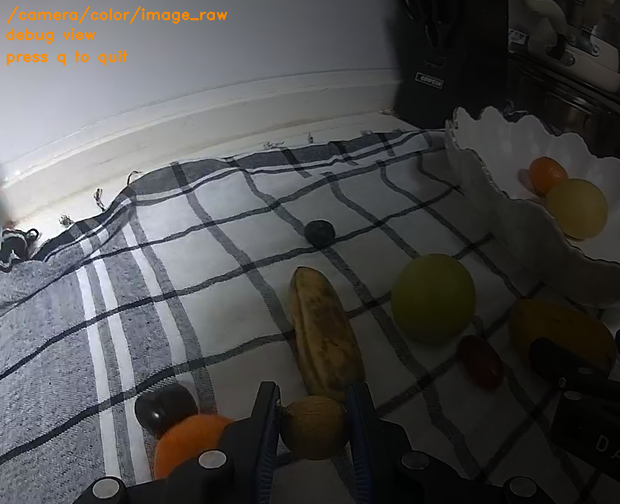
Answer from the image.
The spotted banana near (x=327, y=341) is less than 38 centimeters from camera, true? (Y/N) Y
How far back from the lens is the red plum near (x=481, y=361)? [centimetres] 16.7
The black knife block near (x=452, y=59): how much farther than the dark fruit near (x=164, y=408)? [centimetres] 23.5
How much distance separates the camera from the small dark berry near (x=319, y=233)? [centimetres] 24.6
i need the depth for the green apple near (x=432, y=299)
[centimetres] 17.3
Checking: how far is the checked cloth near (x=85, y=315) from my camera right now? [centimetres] 19.7
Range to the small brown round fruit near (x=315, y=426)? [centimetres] 9.7
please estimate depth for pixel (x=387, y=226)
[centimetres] 27.2
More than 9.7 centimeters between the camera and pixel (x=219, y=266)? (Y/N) Y
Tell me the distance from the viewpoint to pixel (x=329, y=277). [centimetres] 22.7
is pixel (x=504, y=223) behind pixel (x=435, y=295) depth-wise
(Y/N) Y
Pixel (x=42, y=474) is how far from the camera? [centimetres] 11.7
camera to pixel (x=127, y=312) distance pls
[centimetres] 20.0
